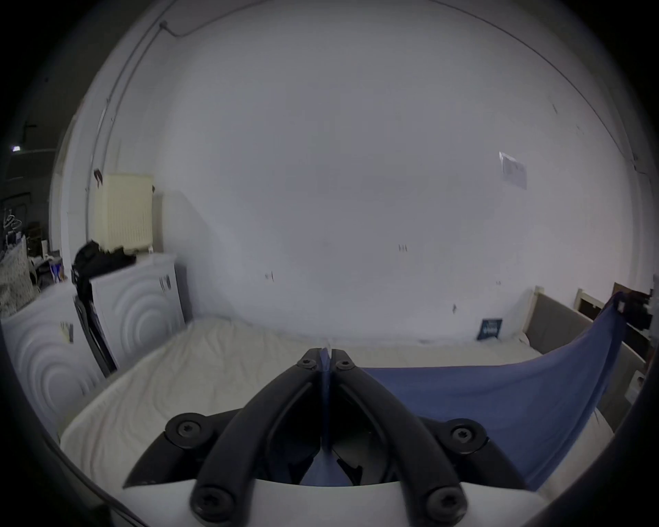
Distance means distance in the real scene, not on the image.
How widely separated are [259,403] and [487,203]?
3.769 feet

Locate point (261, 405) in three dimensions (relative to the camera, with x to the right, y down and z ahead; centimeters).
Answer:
(-2.5, 5.1, 5.5)

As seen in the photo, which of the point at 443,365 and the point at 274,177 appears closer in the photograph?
the point at 443,365

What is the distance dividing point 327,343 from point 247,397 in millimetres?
469

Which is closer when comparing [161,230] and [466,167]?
[466,167]

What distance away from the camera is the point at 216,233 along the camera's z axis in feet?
3.24

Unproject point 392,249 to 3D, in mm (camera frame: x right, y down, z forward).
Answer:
(289, -71, 878)

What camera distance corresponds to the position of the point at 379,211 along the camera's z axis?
85.2 cm

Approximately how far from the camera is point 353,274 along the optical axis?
3.037 feet

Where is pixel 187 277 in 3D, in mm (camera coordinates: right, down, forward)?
(-957, 89, 1088)

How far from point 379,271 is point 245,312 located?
2.572 feet

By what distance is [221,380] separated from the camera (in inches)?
21.67

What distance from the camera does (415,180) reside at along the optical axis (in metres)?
0.80

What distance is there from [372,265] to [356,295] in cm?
16.7

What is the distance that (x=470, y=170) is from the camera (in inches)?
29.07

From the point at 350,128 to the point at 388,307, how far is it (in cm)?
89.5

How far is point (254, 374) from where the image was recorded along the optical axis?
0.62 m

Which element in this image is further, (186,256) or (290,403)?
(186,256)

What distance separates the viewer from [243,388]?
0.54 metres

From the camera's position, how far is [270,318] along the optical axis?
1.04 meters

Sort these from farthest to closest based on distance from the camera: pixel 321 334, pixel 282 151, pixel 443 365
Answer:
pixel 321 334, pixel 282 151, pixel 443 365

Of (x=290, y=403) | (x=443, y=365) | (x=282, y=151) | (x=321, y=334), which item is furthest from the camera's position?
(x=321, y=334)

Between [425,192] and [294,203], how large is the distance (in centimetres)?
62.1
